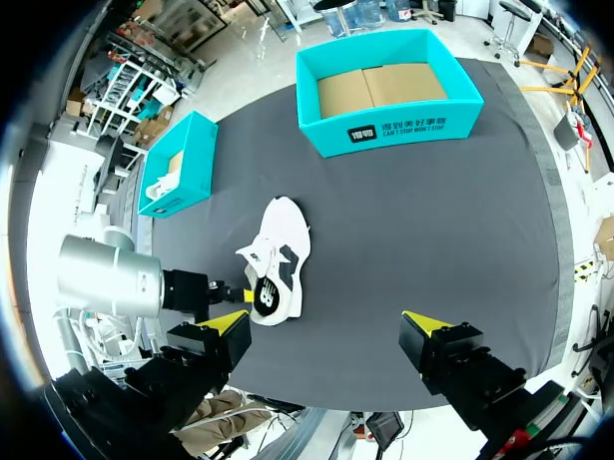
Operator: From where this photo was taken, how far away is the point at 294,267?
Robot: About 45.0 cm
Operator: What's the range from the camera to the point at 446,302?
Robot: About 34.6 cm
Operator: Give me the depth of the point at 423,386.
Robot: About 32.9 cm
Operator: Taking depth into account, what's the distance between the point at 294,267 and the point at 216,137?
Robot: About 58.5 cm
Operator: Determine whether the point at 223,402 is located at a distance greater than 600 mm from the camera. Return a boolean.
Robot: True
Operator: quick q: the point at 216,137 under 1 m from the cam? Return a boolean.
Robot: True
